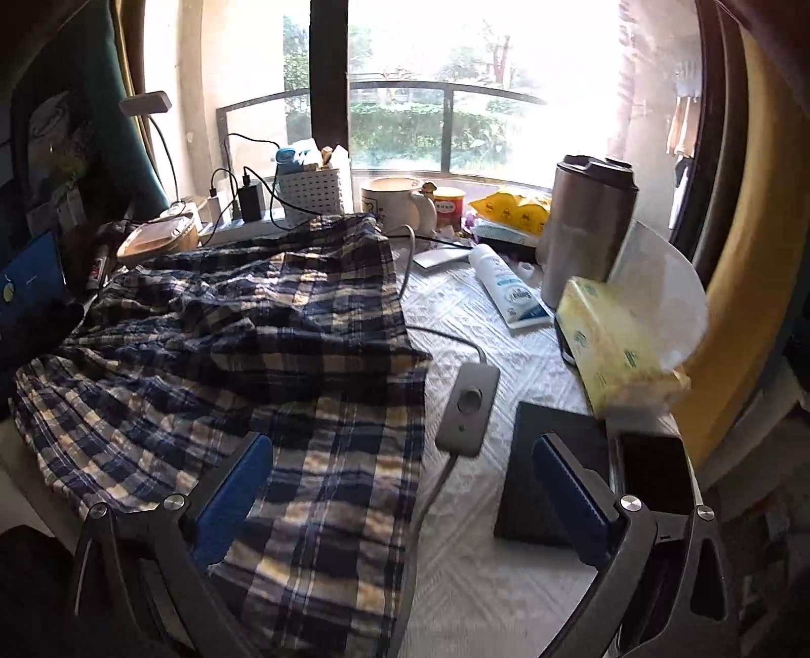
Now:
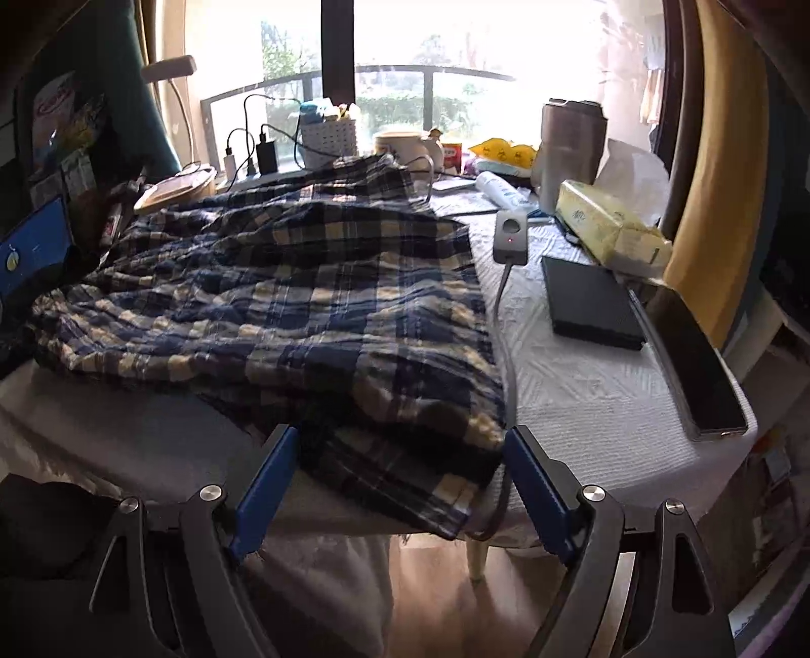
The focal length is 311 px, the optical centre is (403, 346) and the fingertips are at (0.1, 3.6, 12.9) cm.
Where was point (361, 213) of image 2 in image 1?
[299, 346]
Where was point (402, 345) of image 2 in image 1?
[291, 583]
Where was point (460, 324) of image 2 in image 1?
[372, 539]
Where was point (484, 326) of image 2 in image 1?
[402, 537]
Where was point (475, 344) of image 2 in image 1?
[383, 566]
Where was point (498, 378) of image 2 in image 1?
[394, 610]
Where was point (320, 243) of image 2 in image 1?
[260, 373]
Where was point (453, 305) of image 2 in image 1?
[368, 517]
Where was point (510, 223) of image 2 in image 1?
[469, 397]
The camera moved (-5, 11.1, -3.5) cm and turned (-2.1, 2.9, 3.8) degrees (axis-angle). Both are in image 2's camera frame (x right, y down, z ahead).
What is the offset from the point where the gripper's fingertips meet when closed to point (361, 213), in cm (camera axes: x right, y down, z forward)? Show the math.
In image 1: (299, 346)
Lens distortion: too large to triangulate
Depth by eye ≈ 24.8 cm
Right of the camera ≈ -3.6 cm
Down from the camera ≈ -11.4 cm
From the fingertips = (right, down, depth) − fingertips = (-3.6, -11.4, 24.8) − (0.1, 3.6, 12.9) = (-3.7, -15.0, 11.9) cm
Between the fingers? no
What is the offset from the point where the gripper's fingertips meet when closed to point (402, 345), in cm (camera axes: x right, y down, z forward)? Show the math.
In image 1: (291, 583)
Lens distortion: too large to triangulate
Depth by eye ≈ 14.3 cm
Right of the camera = (x − centre x) × depth ÷ focal length = (402 − 403) × 14.3 ÷ 311 = 0.0 cm
Down from the camera = (y − centre y) × depth ÷ focal length = (345 − 346) × 14.3 ÷ 311 = 0.0 cm
From the fingertips = (right, down, depth) − fingertips = (0.0, 0.0, 14.3) − (0.1, 3.6, 12.9) = (-0.1, -3.6, 1.4) cm
Between the fingers? no
